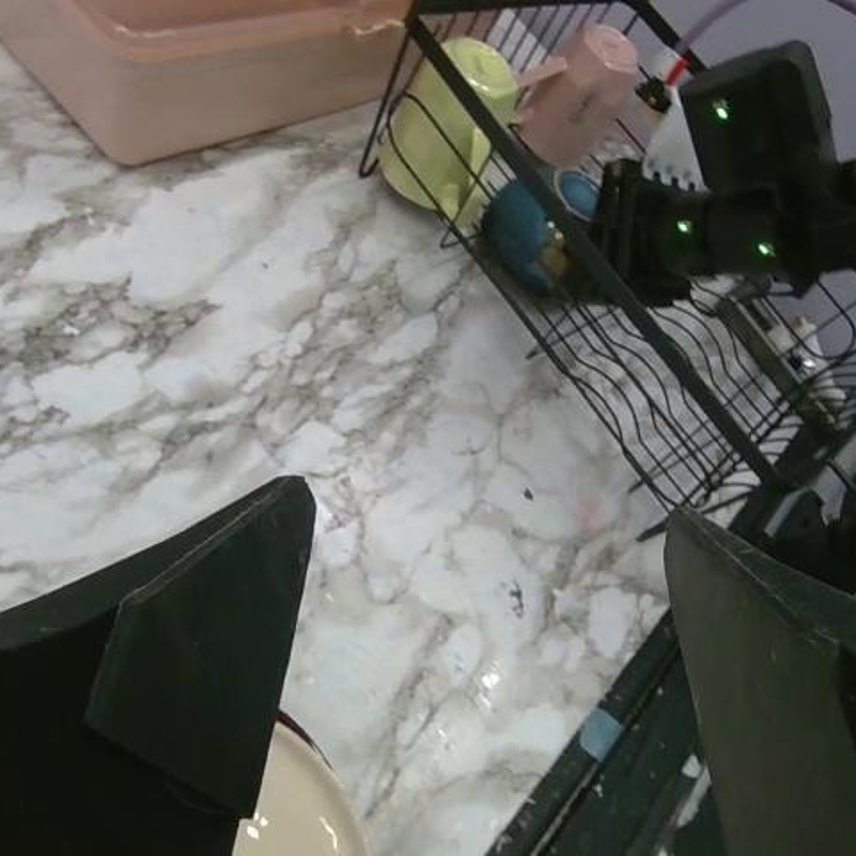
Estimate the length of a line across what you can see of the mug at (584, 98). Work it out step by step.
True span ≈ 8.5 cm
Edges: (541, 66), (614, 120)
Span in pixels = √((614 - 541)² + (120 - 66)²) = 91 px
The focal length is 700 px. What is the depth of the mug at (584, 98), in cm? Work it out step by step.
Distance = focal length × true span / span in pixels = 700 × 8.5 / 91 = 65.4 cm
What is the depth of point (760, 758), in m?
0.09
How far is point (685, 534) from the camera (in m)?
0.13
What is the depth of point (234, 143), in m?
0.54
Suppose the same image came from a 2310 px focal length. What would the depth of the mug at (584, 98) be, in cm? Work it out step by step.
Distance = focal length × true span / span in pixels = 2310 × 8.5 / 91 = 215.8 cm
